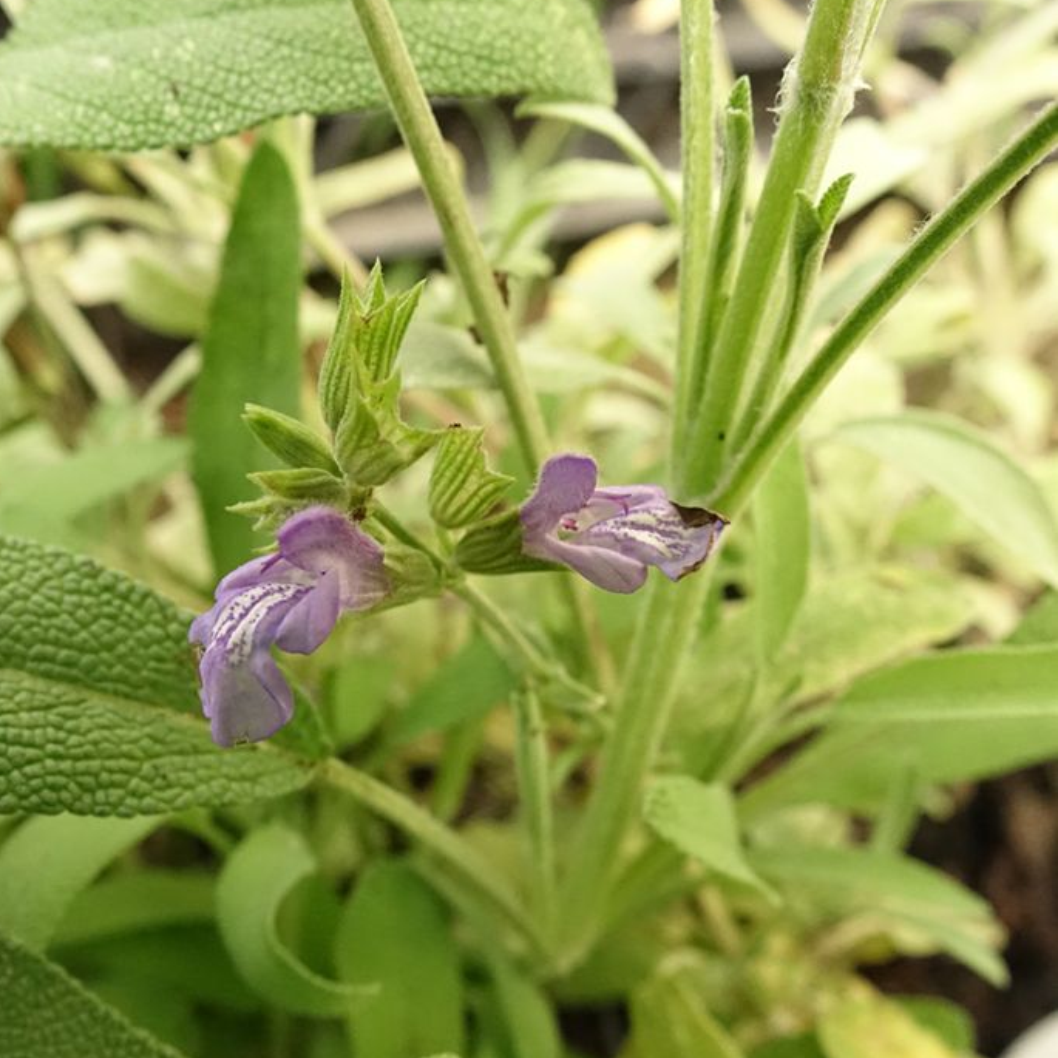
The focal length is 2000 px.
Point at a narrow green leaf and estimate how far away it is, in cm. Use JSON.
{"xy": [246, 348], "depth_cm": 22.6}
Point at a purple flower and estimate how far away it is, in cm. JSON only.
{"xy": [281, 620], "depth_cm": 15.0}
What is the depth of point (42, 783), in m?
0.176
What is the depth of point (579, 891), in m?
0.233
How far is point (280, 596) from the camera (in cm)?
15.1
